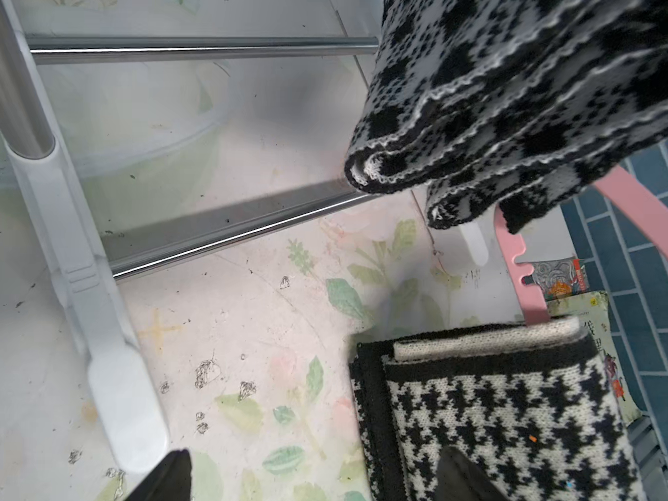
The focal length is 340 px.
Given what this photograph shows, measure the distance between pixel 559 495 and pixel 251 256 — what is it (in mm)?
283

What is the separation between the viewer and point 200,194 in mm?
290

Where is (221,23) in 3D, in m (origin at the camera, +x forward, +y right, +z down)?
(0.343, -0.117, -0.219)

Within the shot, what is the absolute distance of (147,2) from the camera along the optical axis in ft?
1.011

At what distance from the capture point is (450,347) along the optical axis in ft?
0.881

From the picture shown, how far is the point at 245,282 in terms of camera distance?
29.2cm

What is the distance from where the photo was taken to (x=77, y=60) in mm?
266

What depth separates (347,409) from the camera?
314mm

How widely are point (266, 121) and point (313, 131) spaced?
5.4 cm

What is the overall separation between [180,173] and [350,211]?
0.174m

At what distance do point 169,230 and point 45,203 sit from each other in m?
0.084

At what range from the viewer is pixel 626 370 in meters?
0.610

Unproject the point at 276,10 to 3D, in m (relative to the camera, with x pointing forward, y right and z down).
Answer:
(0.384, -0.068, -0.257)

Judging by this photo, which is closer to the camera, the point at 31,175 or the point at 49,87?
the point at 31,175

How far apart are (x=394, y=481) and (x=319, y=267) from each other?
191 millimetres

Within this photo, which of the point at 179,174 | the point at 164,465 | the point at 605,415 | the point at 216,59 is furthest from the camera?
the point at 216,59

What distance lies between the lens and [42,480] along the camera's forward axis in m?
0.199

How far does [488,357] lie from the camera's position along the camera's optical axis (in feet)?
0.831

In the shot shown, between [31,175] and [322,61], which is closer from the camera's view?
[31,175]

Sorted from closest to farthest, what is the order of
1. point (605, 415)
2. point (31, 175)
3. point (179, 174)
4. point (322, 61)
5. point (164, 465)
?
point (164, 465), point (31, 175), point (605, 415), point (179, 174), point (322, 61)

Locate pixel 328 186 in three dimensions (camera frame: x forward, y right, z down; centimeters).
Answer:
(36.2, -0.7, -6.4)

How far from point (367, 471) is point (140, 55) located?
0.410 meters
